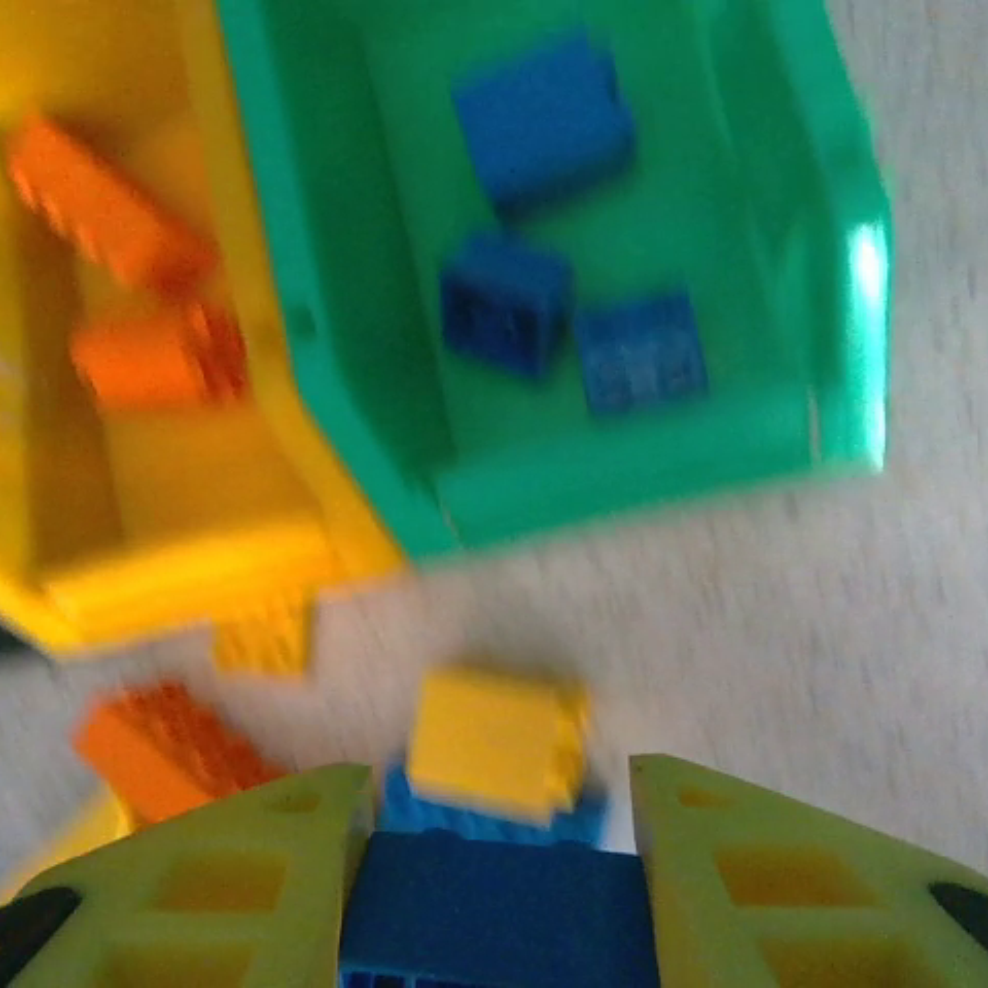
> If the robot picked up the yellow bin at <93, 530> and carried it over to the orange brick at <161, 750>, would it move up or down in the image?
Down
> If the blue brick at <546, 118> had to go to where the orange brick at <161, 750> is, what would the move be in the camera's left/right, up/down and forward/back directions?
Left: 11.2 centimetres, then down: 17.2 centimetres, then forward: 3.3 centimetres
> Hey, can you tell me if the blue brick at <546, 118> is wider than 2 centimetres?
Yes
> If the robot picked up the blue brick at <546, 118>, would it need to carry it left or right to reach the yellow bin at <93, 530>?
Left
